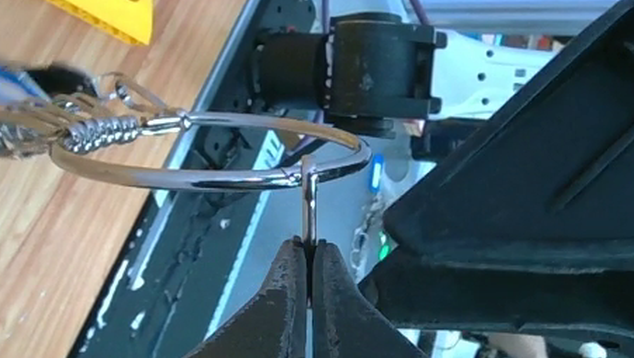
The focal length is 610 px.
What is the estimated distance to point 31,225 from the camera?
330mm

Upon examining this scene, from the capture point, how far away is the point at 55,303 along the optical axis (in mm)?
351

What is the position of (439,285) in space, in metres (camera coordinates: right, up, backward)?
(0.035, -0.030, -0.173)

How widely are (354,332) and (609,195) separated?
7.5cm

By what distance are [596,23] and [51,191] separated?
296 mm

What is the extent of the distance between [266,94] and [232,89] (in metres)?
0.03

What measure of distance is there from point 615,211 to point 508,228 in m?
0.03

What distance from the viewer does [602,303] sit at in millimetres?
178

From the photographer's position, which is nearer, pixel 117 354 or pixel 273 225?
pixel 117 354

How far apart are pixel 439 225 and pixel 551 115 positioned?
3.9cm

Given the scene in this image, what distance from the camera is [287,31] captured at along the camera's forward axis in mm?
532

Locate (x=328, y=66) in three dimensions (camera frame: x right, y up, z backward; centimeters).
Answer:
(0.9, 8.6, -46.6)

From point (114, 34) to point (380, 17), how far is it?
184mm

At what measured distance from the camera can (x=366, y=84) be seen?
16.81 inches

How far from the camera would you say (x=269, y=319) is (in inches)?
3.68

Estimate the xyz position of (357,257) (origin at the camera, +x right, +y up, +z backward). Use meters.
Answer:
(0.050, -0.096, -0.742)

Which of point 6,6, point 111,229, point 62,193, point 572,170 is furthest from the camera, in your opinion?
point 111,229

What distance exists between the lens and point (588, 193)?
0.435ft

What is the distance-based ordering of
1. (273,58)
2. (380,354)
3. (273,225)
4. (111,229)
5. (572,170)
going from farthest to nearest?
(273,225), (273,58), (111,229), (572,170), (380,354)

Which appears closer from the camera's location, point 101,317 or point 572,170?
point 572,170

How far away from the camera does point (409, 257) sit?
127mm

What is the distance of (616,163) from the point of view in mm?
135
